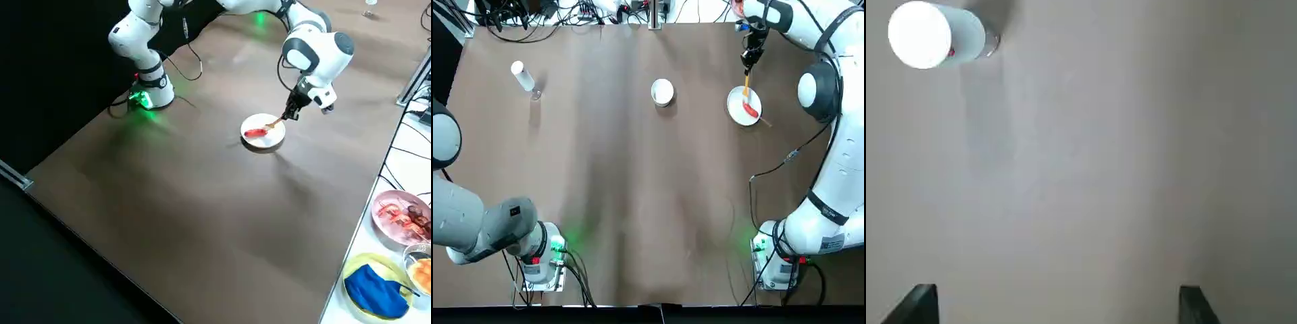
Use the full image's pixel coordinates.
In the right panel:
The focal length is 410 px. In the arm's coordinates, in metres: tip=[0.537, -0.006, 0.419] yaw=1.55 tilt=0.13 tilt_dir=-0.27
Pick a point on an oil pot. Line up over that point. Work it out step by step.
Oil pot: at (936, 35)
Where the gripper would land: (1092, 119)
Gap right in the image ≈ -0.136 m
Gap up in the image ≈ 0.105 m
Image right, in the arm's axes = (cos(yaw), sin(yaw)) = (cos(1.55), sin(1.55)) = (0.021, 1.000)
Image up, in the arm's axes = (-sin(yaw), cos(yaw)) = (-1.000, 0.021)
Move = gap right · image right + gap up · image up = -0.136 · (0.021, 1.000) + 0.105 · (-1.000, 0.021) = (-0.108, -0.134) m
Goal = tip + move = (0.537, -0.006) + (-0.108, -0.134) = (0.429, -0.140) m
Length of the move = √((-0.108)² + (-0.134)²) = 0.172 m
Lined up to begin with (within 0.02 m)? 0.172 ≥ 0.02, so no
